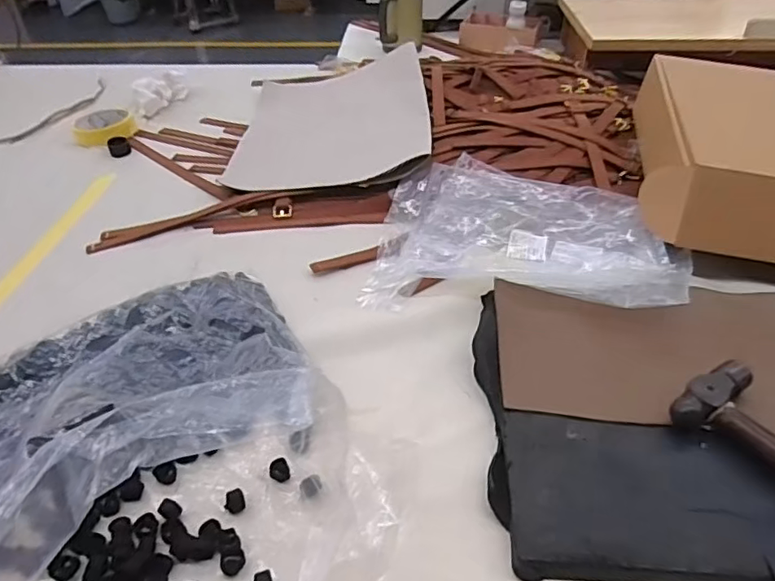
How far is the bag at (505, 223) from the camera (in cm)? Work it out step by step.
Endpoints: (375, 264), (692, 259)
Actual size ≈ 34.0 cm
Size in pixels = √((692 - 375)² + (264 - 259)²) = 317 px
Focal length ≈ 570 px
Distance from the camera = focal length · actual size / size in pixels = 570 · 34.0 / 317 = 61.1 cm
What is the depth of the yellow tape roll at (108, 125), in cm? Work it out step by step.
Endpoints: (73, 137), (133, 117)
Actual size ≈ 9.7 cm
Size in pixels = √((133 - 73)² + (137 - 117)²) = 63 px
Distance from the camera = focal length · actual size / size in pixels = 570 · 9.7 / 63 = 87.8 cm
